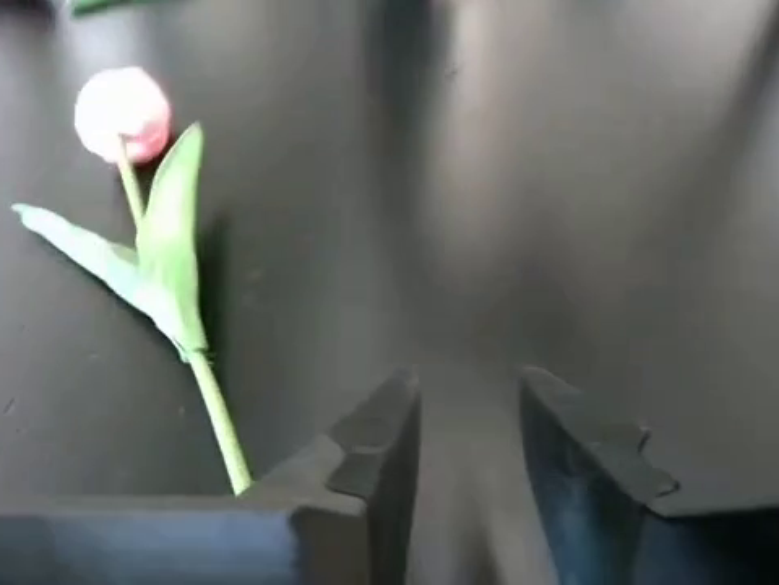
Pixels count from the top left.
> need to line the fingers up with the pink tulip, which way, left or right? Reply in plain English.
With respect to the fingers, the pink tulip is located on the left.
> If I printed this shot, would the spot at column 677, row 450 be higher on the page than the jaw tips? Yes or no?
No.
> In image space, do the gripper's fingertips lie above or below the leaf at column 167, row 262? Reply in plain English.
In the camera image, the gripper's fingertips are below the leaf at column 167, row 262.
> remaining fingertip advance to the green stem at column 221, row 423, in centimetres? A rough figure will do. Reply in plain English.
The fingertips would come level with the green stem at column 221, row 423 after a forward move of 3 cm.
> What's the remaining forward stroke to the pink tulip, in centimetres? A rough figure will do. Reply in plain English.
The along-axis distance from the fingertips to the pink tulip works out to 13 cm.
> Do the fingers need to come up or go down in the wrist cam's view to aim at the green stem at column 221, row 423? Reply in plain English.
In my own camera frame, to point at the green stem at column 221, row 423 I have to go down.
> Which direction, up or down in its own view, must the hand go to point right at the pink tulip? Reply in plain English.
Per the wrist feed, pointing the jaws at the pink tulip needs a move up.
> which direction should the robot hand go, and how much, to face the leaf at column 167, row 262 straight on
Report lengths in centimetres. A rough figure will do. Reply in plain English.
To face the leaf at column 167, row 262 head-on, the hand should translate 9 cm to the left and 1 cm up.
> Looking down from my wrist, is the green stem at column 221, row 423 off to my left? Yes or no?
Yes
